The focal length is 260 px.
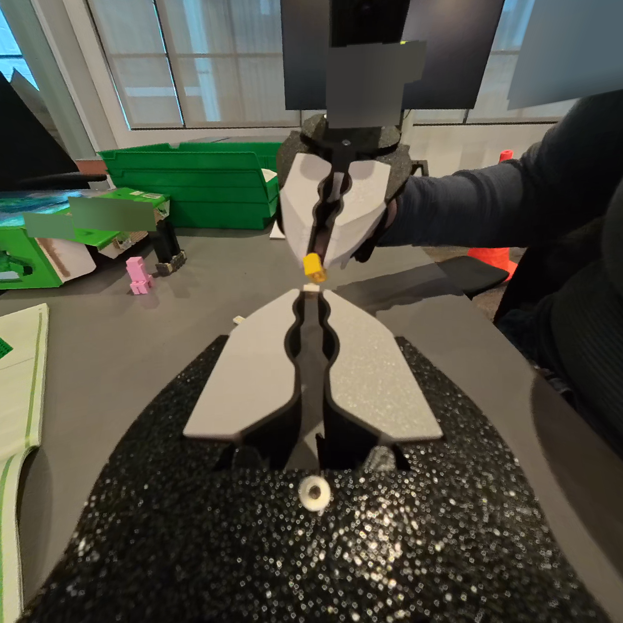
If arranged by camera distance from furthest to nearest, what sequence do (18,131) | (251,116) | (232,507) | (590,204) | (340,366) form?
(251,116)
(18,131)
(590,204)
(340,366)
(232,507)

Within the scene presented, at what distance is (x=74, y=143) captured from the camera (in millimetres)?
3140

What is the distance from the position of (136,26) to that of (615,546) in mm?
4801

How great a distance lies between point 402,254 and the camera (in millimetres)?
400

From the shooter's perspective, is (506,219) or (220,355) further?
(506,219)

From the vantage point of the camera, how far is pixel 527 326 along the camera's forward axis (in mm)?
265

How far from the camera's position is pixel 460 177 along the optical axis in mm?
284

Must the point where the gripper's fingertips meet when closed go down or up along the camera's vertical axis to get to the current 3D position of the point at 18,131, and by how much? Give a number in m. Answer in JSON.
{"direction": "up", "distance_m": 0.667}

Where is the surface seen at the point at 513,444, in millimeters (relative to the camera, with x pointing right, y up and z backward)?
(129, -85, -168)

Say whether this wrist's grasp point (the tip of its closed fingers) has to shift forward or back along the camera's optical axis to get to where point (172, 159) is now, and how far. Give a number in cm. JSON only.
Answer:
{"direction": "forward", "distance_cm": 28.9}

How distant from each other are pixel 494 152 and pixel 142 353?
4749 millimetres

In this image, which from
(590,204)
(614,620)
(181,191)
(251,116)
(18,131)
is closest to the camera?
(614,620)

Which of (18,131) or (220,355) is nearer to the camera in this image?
(220,355)

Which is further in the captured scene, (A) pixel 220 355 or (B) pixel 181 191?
(B) pixel 181 191

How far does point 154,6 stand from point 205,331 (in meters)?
4.499

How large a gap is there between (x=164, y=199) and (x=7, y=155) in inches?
39.05

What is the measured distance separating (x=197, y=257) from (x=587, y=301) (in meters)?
0.444

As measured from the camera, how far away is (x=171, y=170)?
444 mm

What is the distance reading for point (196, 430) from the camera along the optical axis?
64 millimetres

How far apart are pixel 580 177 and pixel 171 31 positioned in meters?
4.454

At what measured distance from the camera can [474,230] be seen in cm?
29.1

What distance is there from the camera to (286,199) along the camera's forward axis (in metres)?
0.155

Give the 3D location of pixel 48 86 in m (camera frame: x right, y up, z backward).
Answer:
(-2.852, 2.447, -2.838)

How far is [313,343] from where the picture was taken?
0.246m

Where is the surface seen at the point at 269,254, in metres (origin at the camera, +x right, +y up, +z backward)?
(-0.066, 0.089, -0.410)

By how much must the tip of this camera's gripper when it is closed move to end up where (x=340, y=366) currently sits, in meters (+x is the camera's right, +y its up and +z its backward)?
(0.009, -0.026, 0.061)

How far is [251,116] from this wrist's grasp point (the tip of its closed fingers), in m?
4.227
